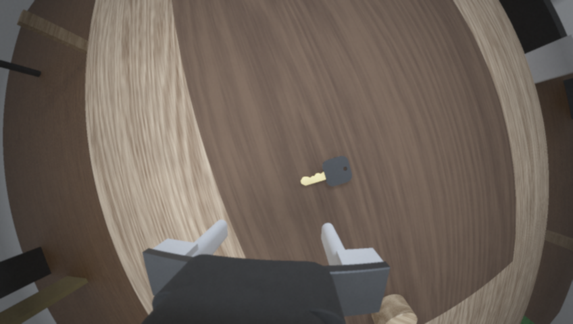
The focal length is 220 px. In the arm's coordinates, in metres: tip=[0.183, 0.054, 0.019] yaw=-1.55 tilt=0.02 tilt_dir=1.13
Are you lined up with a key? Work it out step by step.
Key: pixel (332, 172)
Going straight down, the gripper lands at: (280, 208)
Error right in the image ~ 0.048 m
Error up in the image ~ 0.036 m
Image right, in the arm's axes = (cos(yaw), sin(yaw)) = (cos(-1.55), sin(-1.55)) = (0.021, -1.000)
Image up, in the arm's axes = (-sin(yaw), cos(yaw)) = (1.000, 0.021)
Move = error right * image right + error up * image up = 0.048 * (0.021, -1.000) + 0.036 * (1.000, 0.021) = (0.037, -0.047) m
New position = tip + move = (0.183, 0.054) + (0.037, -0.047) = (0.220, 0.007) m
Length of the move = sqrt(0.037**2 + (-0.047)**2) = 0.060 m
Lined up (within 0.02 m)? 0.060 >= 0.02, so no
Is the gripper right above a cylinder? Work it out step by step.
Cylinder: pixel (394, 312)
Going straight down, the gripper lands at: (280, 208)
Error right in the image ~ 0.124 m
Error up in the image ~ -0.111 m
Image right, in the arm's axes = (cos(yaw), sin(yaw)) = (cos(-1.55), sin(-1.55)) = (0.021, -1.000)
Image up, in the arm's axes = (-sin(yaw), cos(yaw)) = (1.000, 0.021)
Move = error right * image right + error up * image up = 0.124 * (0.021, -1.000) + (-0.111) * (1.000, 0.021) = (-0.108, -0.126) m
New position = tip + move = (0.183, 0.054) + (-0.108, -0.126) = (0.075, -0.072) m
Length of the move = sqrt((-0.108)**2 + (-0.126)**2) = 0.166 m
Lined up (within 0.02 m)? 0.166 >= 0.02, so no
